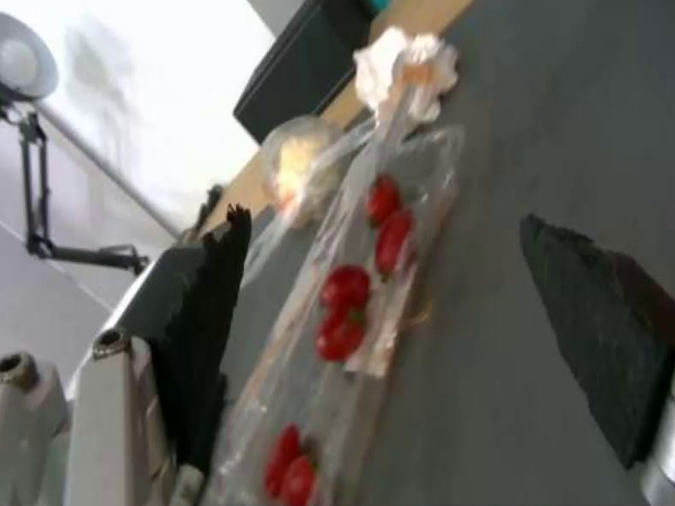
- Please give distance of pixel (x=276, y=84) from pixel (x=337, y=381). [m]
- Roughly 0.439 m in a straight line.
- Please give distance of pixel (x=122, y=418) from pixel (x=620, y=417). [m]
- Roughly 0.099 m in a straight line.
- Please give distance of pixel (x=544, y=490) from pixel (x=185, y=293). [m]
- Roughly 0.142 m in a straight line.
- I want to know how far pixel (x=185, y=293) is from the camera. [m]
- About 0.096 m.
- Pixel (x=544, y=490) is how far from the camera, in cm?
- Close to 15.7 cm.
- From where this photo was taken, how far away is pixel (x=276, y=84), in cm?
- It's about 62.9 cm away.
